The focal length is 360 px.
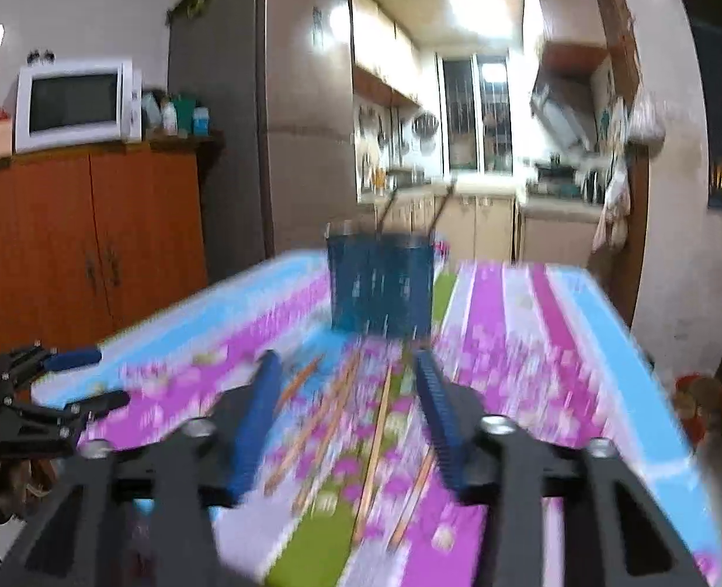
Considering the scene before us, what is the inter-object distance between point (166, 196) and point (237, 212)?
26.0 cm

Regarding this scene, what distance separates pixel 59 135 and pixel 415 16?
9.422 feet

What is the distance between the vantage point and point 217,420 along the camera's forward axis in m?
0.08

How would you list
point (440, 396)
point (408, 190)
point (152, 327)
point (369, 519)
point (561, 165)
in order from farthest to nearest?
point (408, 190) → point (561, 165) → point (152, 327) → point (369, 519) → point (440, 396)

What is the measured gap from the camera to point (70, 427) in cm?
16.5

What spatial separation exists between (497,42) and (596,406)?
12.284ft

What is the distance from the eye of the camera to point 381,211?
189.1 cm

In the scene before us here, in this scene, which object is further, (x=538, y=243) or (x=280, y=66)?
(x=538, y=243)

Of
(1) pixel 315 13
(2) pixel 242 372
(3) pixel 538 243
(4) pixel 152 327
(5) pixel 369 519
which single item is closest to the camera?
(5) pixel 369 519

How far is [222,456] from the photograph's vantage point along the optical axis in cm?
7.1

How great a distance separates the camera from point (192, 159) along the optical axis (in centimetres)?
104.4

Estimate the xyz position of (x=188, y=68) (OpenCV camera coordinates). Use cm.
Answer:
(-68.4, -89.0, 110.1)

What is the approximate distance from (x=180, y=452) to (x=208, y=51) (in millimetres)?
1439

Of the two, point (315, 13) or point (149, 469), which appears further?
point (315, 13)

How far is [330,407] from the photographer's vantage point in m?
0.35

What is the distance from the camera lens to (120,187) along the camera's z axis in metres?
0.82

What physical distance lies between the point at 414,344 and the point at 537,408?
0.628 feet

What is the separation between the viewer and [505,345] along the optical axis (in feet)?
1.46

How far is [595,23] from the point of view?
3.635ft

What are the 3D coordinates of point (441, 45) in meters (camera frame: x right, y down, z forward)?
(0.861, -2.547, 2.994)

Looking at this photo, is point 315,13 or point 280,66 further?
point 315,13

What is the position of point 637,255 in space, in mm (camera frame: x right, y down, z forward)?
(1210, -143, 1218)

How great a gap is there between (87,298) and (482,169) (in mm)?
3581
